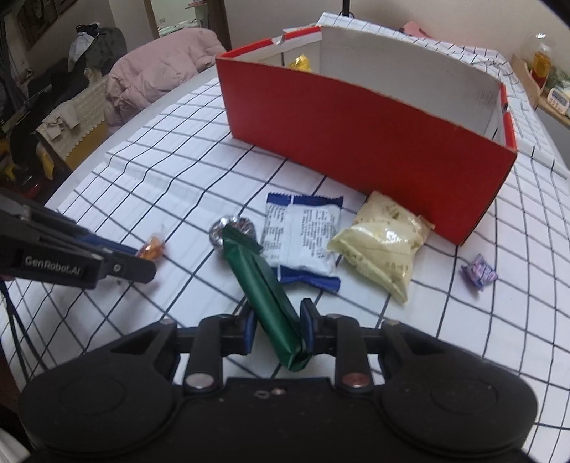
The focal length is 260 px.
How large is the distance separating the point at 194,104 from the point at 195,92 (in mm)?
57

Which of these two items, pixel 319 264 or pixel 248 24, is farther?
pixel 248 24

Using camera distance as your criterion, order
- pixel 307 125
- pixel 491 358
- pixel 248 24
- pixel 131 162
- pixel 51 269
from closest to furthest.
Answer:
pixel 51 269 < pixel 491 358 < pixel 307 125 < pixel 131 162 < pixel 248 24

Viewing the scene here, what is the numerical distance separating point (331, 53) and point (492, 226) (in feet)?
1.102

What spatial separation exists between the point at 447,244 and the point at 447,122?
0.115 metres

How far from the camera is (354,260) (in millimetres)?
184

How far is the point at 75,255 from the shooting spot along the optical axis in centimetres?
10.5

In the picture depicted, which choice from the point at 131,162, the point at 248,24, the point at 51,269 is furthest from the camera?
the point at 248,24

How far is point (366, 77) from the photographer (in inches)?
12.98

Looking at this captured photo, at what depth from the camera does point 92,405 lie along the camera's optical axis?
1.54 inches

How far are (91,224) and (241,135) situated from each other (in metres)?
0.209

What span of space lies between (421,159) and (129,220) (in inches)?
10.91

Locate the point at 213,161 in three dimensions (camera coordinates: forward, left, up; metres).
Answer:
(0.288, 0.075, 0.093)

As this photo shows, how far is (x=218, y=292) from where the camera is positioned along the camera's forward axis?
0.198 meters

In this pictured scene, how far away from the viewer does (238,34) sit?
3.301 ft

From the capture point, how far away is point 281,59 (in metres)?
0.287

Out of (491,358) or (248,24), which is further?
(248,24)

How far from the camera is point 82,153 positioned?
4.440ft

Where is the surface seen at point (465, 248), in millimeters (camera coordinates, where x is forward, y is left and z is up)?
(198, -170, -5)

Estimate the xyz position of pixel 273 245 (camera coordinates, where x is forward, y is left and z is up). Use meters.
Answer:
(0.200, 0.004, -0.002)

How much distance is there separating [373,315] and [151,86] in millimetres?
1029

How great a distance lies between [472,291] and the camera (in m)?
0.176

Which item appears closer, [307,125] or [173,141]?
[307,125]
